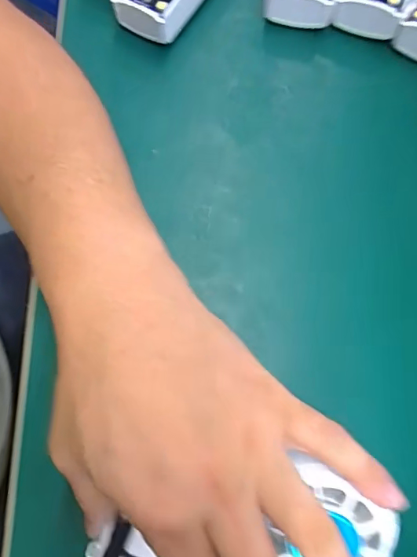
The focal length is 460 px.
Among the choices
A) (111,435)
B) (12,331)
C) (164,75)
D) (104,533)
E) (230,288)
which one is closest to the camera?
(111,435)

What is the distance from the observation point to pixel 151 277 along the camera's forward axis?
0.619 feet

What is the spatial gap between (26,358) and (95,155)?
29.2 centimetres

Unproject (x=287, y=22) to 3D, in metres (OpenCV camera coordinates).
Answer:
(0.054, -0.182, 0.326)

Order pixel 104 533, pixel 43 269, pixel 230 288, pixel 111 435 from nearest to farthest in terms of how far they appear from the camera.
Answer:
pixel 111 435 → pixel 43 269 → pixel 104 533 → pixel 230 288

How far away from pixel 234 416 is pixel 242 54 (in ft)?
0.86

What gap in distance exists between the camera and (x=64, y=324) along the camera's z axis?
0.18 meters

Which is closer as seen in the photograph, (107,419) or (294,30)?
(107,419)

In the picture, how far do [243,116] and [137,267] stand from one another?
0.571ft

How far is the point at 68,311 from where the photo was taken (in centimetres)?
18.2

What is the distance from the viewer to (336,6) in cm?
31.0

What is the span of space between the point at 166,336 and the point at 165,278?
1.01 inches

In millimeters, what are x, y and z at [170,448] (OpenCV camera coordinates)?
(-15, 61, 166)

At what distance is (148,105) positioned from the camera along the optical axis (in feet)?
1.05

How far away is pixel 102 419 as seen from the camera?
0.17m

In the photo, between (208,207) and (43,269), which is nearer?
(43,269)

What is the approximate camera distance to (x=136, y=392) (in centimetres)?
17.1

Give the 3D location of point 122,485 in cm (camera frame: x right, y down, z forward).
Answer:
(-3.1, 7.3, 16.3)

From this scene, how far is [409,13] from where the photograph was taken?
0.31 m

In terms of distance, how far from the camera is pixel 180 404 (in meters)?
0.17

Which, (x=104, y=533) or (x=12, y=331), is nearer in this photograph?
(x=104, y=533)

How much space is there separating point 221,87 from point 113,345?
0.22 metres

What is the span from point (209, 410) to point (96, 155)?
0.12 meters
